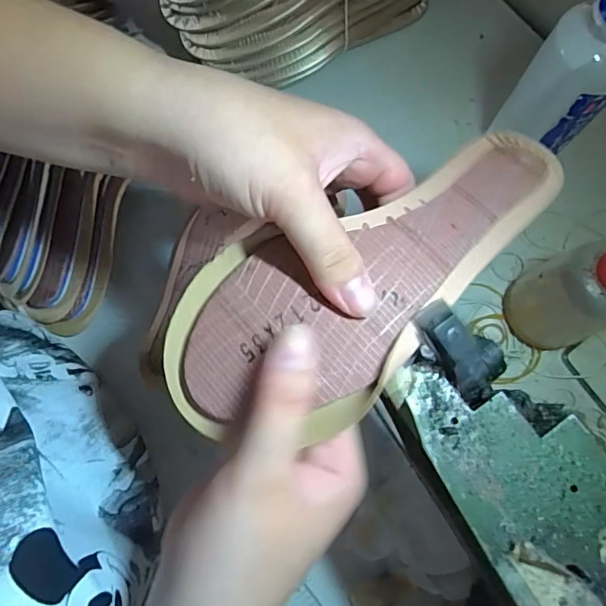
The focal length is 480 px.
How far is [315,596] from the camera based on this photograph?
35.8cm

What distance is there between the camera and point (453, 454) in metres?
0.201

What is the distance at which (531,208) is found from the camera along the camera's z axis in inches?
9.46

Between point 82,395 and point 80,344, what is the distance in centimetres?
7.4

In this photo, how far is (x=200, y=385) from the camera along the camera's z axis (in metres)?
0.218

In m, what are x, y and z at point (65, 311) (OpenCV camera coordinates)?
(-0.189, 0.007, 0.381)

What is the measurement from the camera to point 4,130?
0.214m

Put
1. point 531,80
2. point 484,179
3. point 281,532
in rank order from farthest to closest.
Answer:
point 531,80 → point 484,179 → point 281,532

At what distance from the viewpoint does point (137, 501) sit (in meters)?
0.304

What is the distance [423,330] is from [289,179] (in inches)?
3.24

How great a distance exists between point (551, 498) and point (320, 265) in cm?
13.4

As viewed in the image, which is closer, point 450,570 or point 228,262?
point 228,262

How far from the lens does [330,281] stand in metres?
0.196

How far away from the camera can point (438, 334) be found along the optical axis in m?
0.196

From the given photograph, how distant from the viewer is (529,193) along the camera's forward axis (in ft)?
0.802

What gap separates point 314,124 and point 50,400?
242 millimetres

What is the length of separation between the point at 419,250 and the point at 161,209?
0.276m

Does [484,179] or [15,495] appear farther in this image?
[484,179]

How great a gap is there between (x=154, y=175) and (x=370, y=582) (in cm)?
31.9

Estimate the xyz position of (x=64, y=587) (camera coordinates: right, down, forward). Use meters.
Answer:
(-0.096, 0.114, 0.192)

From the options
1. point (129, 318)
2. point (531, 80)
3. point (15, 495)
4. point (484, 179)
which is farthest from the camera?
point (129, 318)

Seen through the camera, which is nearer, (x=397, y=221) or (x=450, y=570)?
(x=397, y=221)

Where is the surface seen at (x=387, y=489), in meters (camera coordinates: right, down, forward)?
(0.063, 0.138, 0.355)
